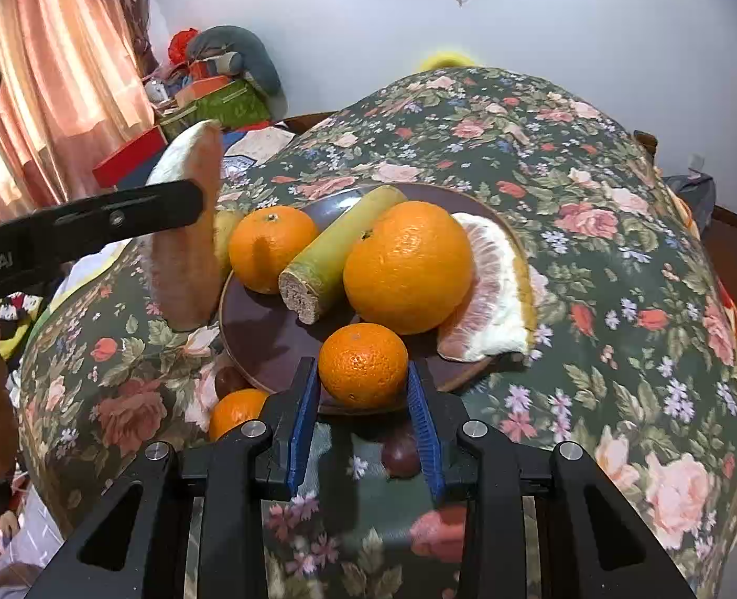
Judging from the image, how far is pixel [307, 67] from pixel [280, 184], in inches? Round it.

56 in.

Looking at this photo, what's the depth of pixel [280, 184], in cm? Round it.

32 cm.

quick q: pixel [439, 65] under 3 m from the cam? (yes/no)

Yes.

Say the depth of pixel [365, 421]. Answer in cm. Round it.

14 cm.

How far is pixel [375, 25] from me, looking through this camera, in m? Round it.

1.03 m.

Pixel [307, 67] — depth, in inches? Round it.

51 in.

